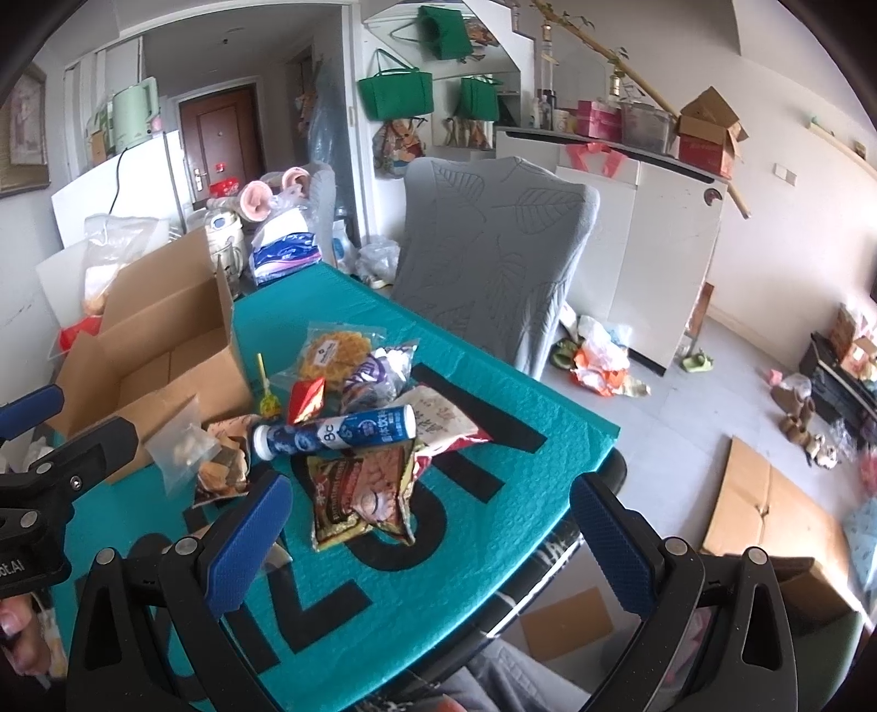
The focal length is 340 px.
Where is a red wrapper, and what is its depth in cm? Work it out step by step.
Position in the image: (308, 394)
Edge pixels: (304, 421), (307, 380)
Apparent size = sqrt((307 - 304)**2 + (421 - 380)**2) = 41 px
Real size ~ 3.6 cm
Depth = focal length * real size / apparent size = 340 * 3.6 / 41 = 29.9 cm
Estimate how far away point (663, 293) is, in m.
1.230
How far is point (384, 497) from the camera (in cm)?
21.0
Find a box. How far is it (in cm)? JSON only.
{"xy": [165, 347], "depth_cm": 41.9}
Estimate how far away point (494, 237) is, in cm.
55.3
